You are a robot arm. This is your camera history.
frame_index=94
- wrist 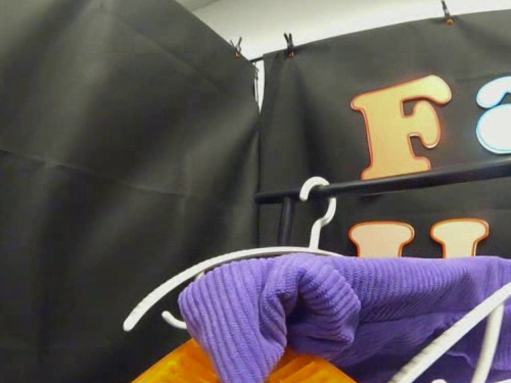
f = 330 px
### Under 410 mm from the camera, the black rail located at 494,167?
Yes

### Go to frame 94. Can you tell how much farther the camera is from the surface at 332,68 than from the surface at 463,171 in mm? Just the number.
695

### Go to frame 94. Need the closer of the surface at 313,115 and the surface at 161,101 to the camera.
surface at 161,101

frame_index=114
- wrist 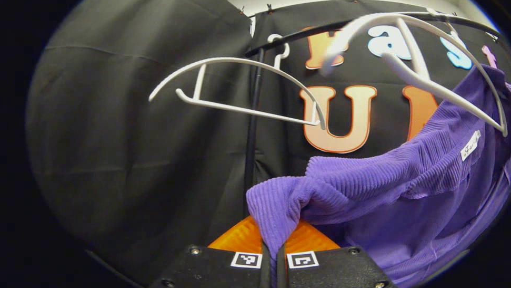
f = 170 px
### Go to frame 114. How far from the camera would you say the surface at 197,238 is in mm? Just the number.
535

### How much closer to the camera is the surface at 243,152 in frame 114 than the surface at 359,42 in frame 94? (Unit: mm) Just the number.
138

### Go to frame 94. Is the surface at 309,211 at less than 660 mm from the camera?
No

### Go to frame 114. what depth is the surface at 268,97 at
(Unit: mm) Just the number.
811

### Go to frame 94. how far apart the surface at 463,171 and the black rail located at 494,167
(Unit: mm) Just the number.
30

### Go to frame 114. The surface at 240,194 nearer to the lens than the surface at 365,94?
No

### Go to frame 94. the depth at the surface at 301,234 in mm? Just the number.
891

